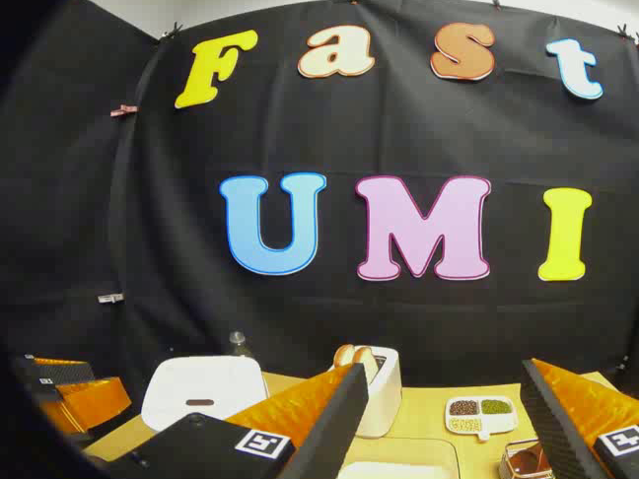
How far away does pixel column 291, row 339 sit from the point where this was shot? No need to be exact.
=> 91 centimetres
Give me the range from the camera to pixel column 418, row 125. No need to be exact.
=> 79 centimetres
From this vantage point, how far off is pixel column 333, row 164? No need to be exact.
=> 85 centimetres
